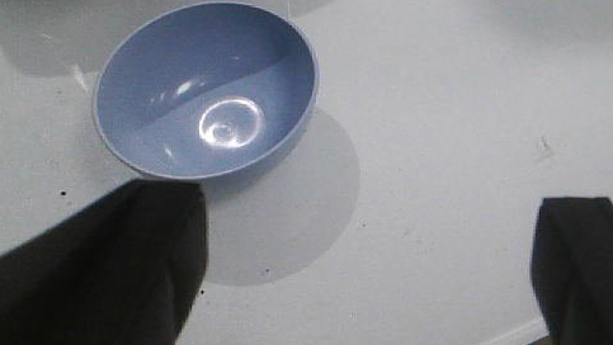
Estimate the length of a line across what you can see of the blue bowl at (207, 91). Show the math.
Physical size ≈ 13.2 cm
Edges: (95, 113), (316, 68)
Size in the image = √((316 - 95)² + (113 - 68)²) = 226 px
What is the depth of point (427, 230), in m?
0.382
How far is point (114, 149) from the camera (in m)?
0.353
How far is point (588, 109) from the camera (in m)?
0.430
